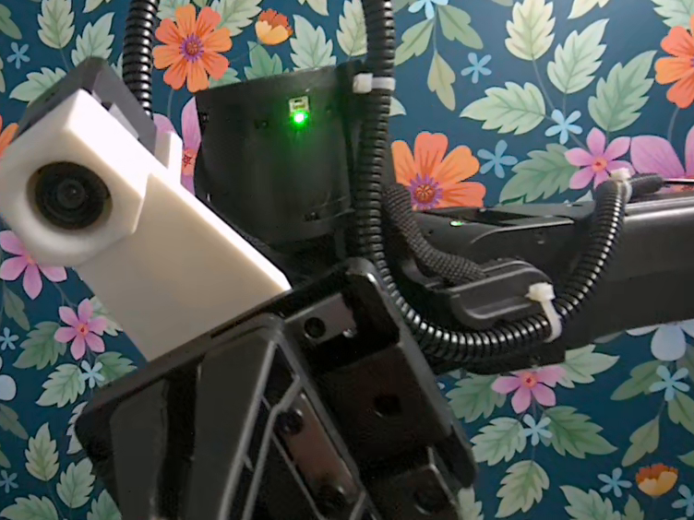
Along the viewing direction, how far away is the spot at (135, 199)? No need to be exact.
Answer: 15 cm
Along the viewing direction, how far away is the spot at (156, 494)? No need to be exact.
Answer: 14 cm
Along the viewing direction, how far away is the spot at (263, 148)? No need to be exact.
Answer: 23 cm
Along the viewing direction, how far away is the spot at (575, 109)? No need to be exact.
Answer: 74 cm
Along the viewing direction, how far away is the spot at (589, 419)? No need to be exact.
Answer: 78 cm
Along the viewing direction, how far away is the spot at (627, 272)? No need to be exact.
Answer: 31 cm
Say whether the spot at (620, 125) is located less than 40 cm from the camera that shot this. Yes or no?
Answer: no
